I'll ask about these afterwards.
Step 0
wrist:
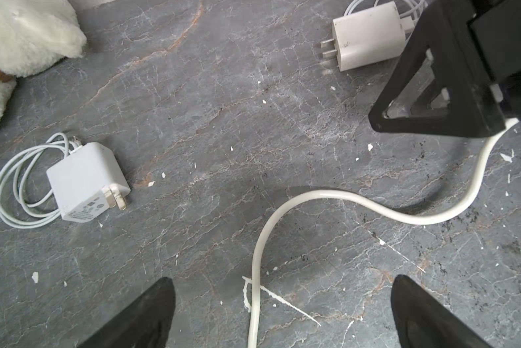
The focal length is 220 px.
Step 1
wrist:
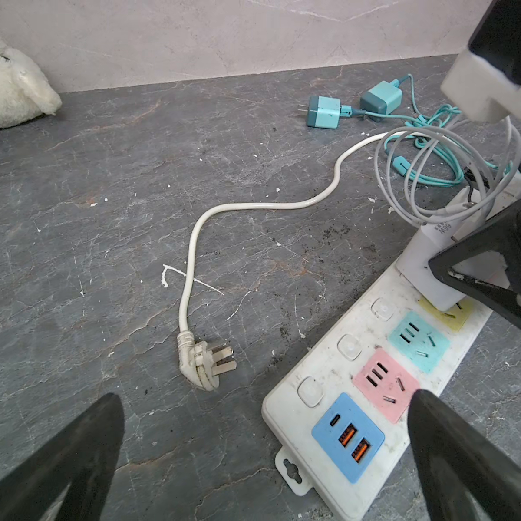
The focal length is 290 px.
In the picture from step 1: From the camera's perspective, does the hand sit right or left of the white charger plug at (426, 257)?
Left.
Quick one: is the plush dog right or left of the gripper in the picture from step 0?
Left.
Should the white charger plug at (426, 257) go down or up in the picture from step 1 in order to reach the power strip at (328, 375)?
Down.
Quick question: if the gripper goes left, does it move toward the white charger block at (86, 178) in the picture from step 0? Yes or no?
Yes.
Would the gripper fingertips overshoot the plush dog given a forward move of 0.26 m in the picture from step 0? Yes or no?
Yes.
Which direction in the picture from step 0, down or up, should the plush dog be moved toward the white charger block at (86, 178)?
Down.
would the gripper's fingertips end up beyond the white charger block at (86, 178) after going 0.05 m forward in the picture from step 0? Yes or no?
No.
